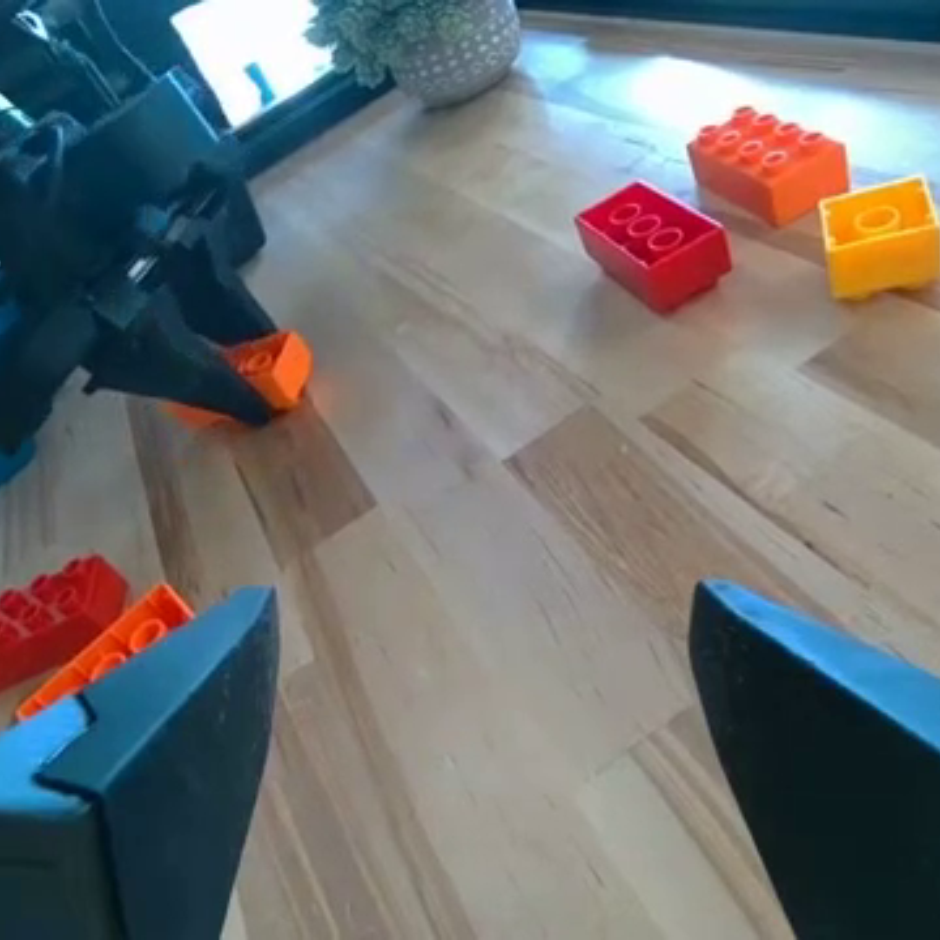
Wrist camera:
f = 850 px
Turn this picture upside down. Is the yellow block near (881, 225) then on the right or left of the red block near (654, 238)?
left
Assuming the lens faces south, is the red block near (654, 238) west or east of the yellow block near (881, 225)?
east
